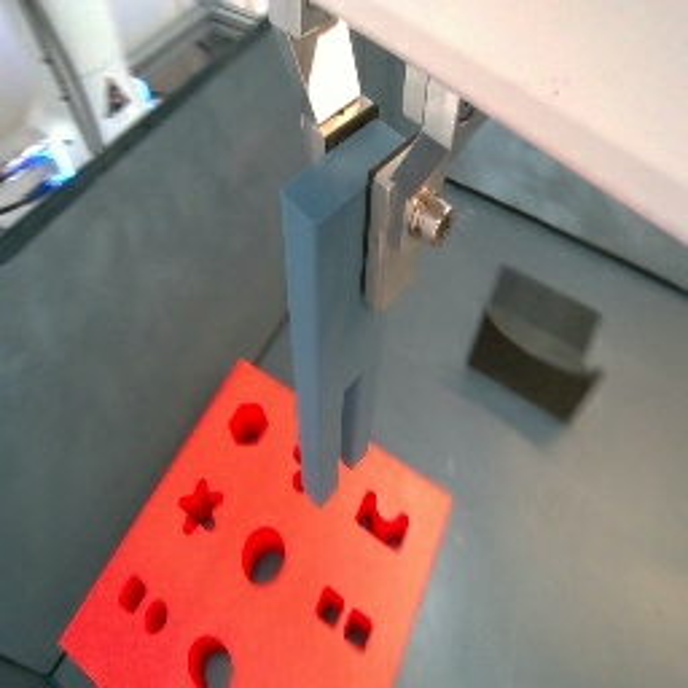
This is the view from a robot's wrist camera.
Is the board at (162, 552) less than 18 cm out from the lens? No.
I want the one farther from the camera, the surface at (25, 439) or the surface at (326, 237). surface at (25, 439)
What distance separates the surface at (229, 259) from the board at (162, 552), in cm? 23.9
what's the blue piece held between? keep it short The metal gripper jaws.
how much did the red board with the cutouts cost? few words Can't tell from the photo.
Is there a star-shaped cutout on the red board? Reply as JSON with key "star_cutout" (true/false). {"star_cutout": true}
